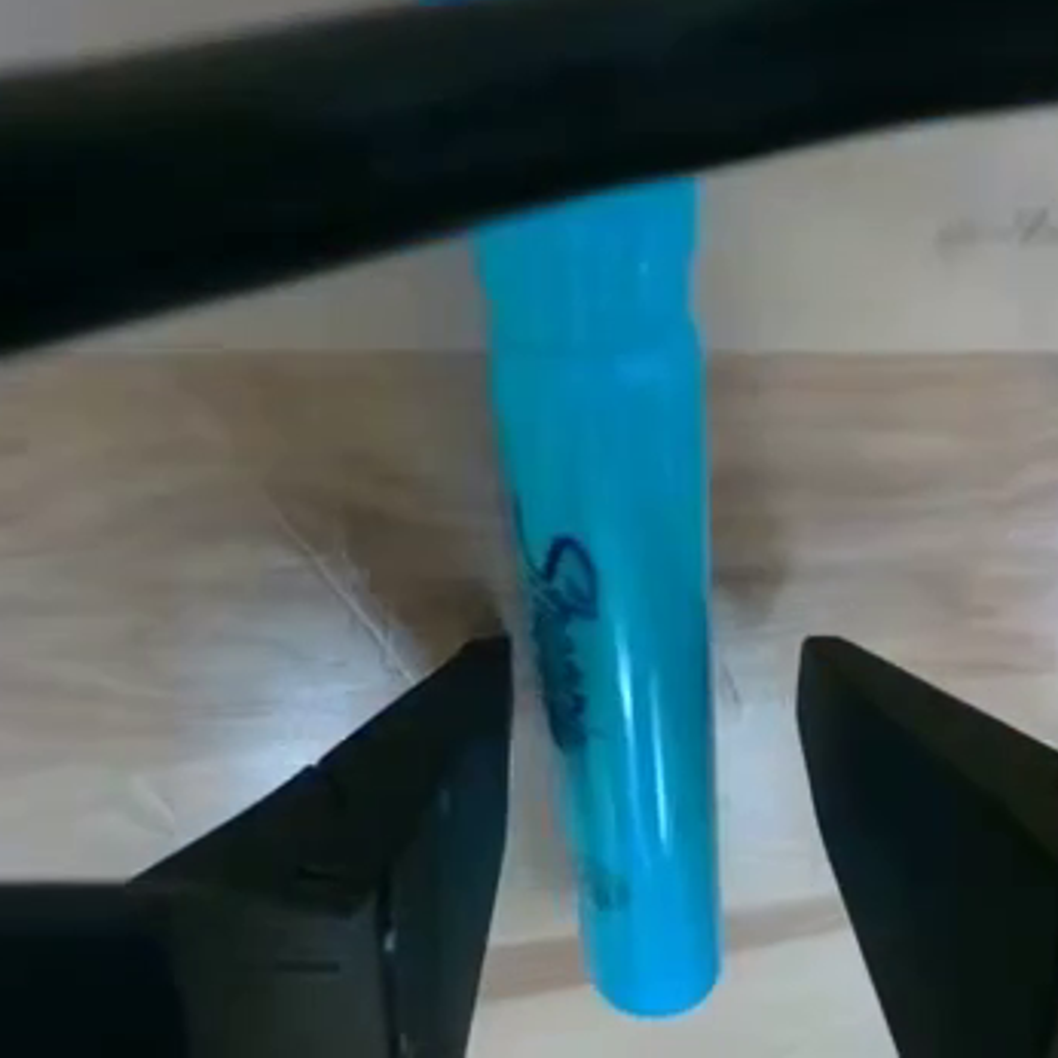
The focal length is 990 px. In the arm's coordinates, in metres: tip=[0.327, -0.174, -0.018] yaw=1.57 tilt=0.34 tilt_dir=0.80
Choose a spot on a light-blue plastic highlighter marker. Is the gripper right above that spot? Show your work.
Light-blue plastic highlighter marker: at (613, 720)
Going straight down, the gripper lands at: (663, 689)
Gap right in the image ≈ -0.009 m
Gap up in the image ≈ 0.007 m (measured parallel to the ground, though from here the point appears below the landing spot)
Image right, in the arm's axes = (cos(yaw), sin(yaw)) = (cos(1.57), sin(1.57)) = (0.001, 1.000)
Image up, in the arm's axes = (-sin(yaw), cos(yaw)) = (-1.000, 0.001)
Move = gap right × image right + gap up × image up = -0.009 × (0.001, 1.000) + 0.007 × (-1.000, 0.001) = (-0.007, -0.009) m
New position = tip + move = (0.327, -0.174) + (-0.007, -0.009) = (0.320, -0.183) m
Length of the move = √((-0.007)² + (-0.009)²) = 0.011 m
Lined up (within 0.02 m)? 0.011 < 0.02, so yes
